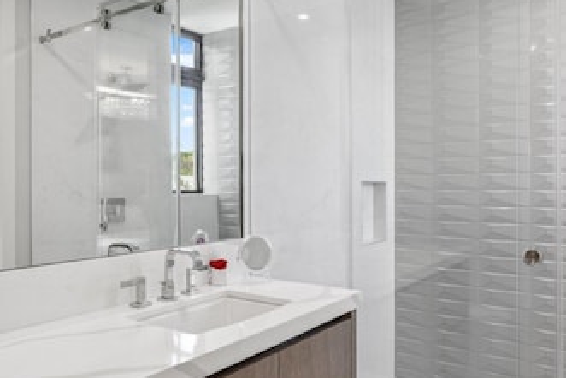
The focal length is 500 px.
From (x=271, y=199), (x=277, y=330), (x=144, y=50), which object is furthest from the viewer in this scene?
(x=271, y=199)

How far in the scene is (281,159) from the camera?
84.1 inches

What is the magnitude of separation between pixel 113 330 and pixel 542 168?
1449mm

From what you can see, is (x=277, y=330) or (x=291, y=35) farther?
(x=291, y=35)

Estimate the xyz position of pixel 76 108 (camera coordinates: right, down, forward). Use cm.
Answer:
(-58, -23, 148)

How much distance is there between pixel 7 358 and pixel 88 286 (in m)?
0.40

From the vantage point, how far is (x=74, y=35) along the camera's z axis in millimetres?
1483

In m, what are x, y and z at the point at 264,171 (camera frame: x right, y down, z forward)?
(-0.07, -0.07, 2.09)

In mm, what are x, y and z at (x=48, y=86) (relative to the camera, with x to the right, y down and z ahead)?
(-634, -279, 1422)

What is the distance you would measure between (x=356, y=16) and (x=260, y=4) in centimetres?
39

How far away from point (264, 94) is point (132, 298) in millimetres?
967

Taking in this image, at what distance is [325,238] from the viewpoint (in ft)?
6.92

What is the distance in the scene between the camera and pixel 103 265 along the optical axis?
1.52 metres

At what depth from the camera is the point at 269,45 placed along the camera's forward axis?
6.92 feet

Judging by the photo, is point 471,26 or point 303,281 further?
point 303,281

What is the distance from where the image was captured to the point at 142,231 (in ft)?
5.46

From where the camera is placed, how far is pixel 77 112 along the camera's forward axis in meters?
1.48

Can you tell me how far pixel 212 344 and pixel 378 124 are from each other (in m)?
1.19

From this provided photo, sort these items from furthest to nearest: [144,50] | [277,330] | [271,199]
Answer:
[271,199] > [144,50] > [277,330]

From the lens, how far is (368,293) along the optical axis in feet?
6.63

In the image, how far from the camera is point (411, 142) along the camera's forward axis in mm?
1914

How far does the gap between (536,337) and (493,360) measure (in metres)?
0.17

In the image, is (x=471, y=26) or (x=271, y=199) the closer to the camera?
(x=471, y=26)
